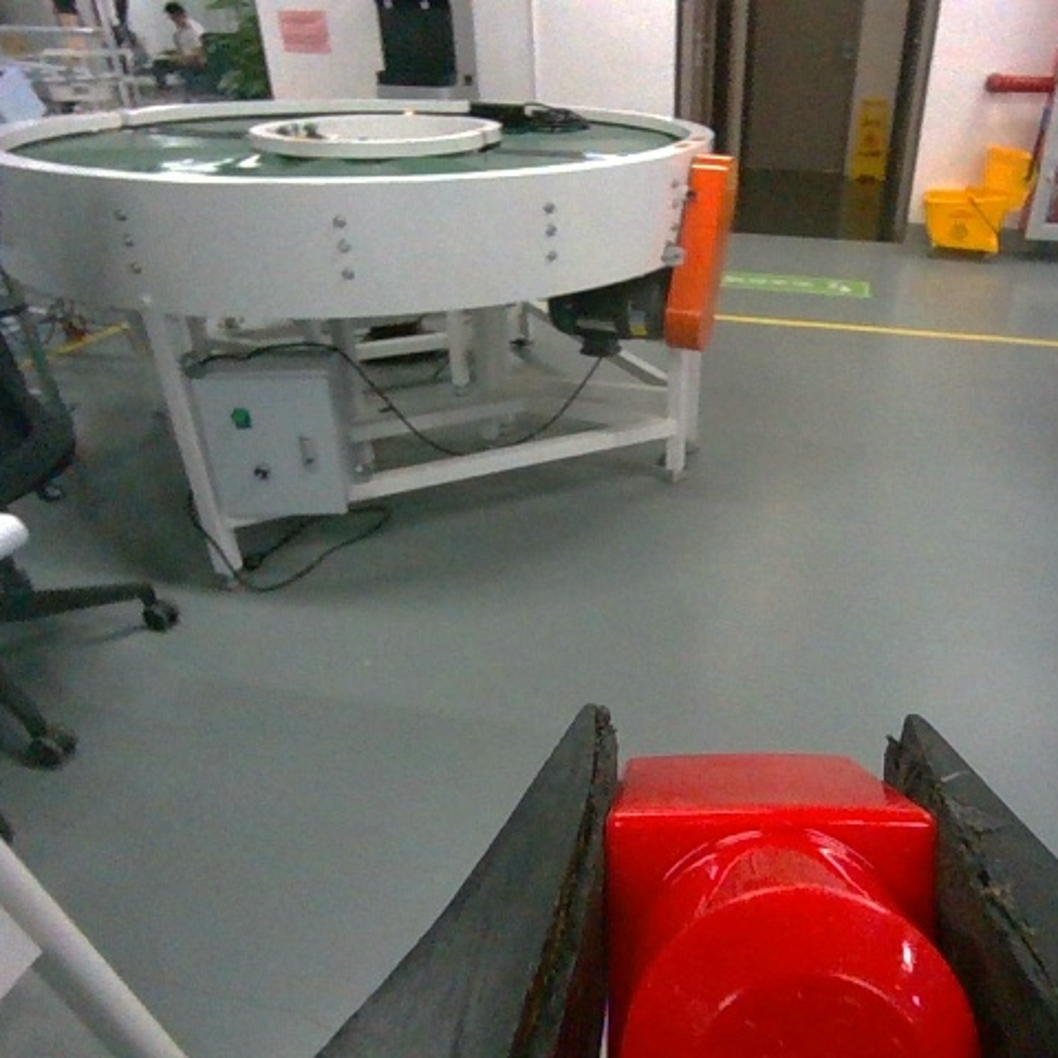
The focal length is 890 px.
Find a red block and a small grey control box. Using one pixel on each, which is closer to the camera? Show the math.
Red block: pixel (772, 913), depth ≈ 6.6 cm
Small grey control box: pixel (274, 408), depth ≈ 175.1 cm
Compare the depths: 6.6 < 175.1
Closer to the camera: red block
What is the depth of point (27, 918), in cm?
81.2
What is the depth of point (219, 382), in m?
1.701
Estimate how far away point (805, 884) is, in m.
0.068
